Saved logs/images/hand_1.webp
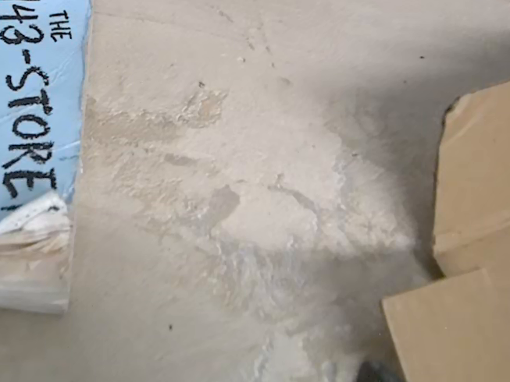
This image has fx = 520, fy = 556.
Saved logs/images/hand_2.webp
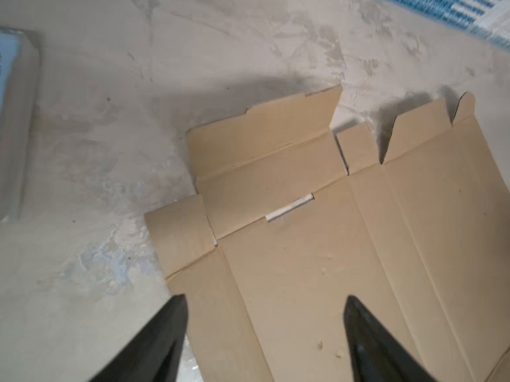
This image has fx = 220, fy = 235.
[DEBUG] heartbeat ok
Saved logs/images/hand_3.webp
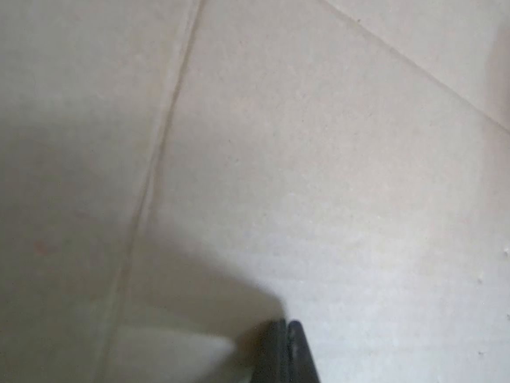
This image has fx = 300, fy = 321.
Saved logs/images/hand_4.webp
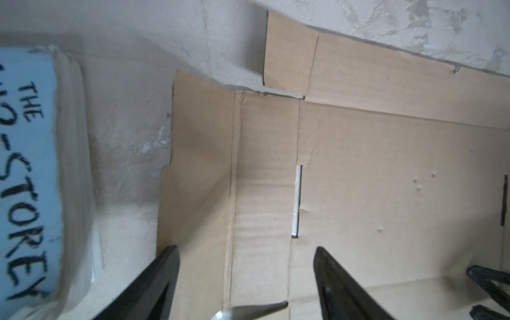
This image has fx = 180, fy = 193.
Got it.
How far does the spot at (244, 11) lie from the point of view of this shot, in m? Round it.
~0.14 m
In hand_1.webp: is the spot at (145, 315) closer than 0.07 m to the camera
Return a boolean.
False
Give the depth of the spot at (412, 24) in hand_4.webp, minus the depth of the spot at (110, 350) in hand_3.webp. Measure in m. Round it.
0.10 m
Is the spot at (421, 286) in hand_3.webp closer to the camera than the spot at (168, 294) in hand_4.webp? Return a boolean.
False
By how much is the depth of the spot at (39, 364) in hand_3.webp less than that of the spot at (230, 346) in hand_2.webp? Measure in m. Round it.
0.12 m
